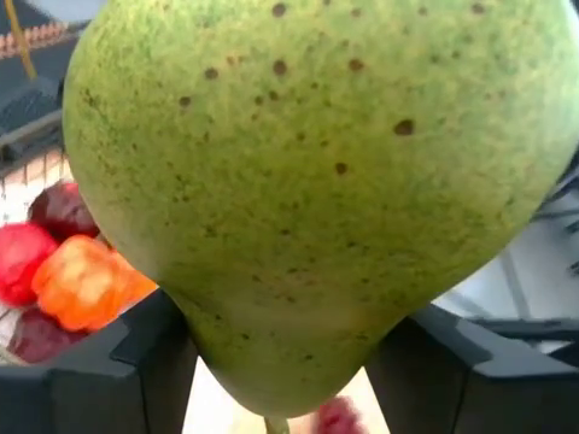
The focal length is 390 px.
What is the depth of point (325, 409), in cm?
44.1
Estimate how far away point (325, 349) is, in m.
0.075
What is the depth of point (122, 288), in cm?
31.4
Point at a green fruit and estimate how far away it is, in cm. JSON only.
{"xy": [322, 142], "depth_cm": 4.6}
